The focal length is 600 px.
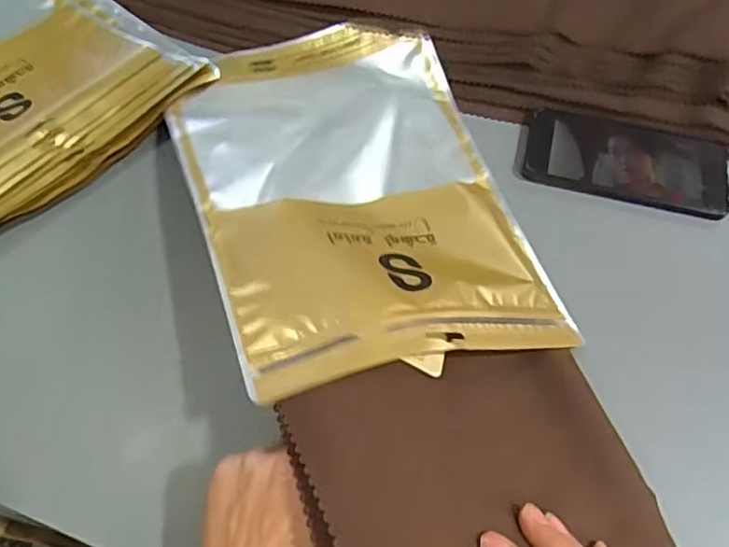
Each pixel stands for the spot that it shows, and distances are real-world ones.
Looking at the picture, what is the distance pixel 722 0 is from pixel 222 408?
54.0 cm

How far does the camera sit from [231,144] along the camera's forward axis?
1.580ft

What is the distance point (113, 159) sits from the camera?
0.503 m

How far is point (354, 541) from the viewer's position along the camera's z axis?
10.66 inches

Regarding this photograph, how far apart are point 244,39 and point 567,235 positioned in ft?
1.226

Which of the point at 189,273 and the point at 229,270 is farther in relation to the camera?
the point at 189,273

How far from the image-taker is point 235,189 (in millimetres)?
441

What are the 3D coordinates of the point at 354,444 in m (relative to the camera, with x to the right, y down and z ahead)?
(-0.005, 0.088, 0.308)

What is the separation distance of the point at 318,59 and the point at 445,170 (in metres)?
0.170

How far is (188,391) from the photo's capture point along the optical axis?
1.335 ft

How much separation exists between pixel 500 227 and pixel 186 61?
311 mm

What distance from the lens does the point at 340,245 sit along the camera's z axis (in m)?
0.405

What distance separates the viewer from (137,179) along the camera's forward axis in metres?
0.497

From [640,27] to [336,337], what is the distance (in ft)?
1.336

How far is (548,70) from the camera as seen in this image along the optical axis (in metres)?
0.527

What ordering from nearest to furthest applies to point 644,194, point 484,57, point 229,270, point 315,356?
1. point 315,356
2. point 229,270
3. point 644,194
4. point 484,57

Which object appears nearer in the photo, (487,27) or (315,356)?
(315,356)

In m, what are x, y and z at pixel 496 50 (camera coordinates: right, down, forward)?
(0.119, -0.202, 0.542)

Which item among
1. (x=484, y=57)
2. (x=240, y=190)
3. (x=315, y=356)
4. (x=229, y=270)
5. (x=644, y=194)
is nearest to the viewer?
(x=315, y=356)

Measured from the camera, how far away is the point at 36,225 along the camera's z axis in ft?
1.564

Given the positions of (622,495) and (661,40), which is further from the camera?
(661,40)

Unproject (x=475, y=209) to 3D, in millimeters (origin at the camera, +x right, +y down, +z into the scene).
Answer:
(88, -50, 472)

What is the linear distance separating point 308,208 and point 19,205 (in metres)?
0.237
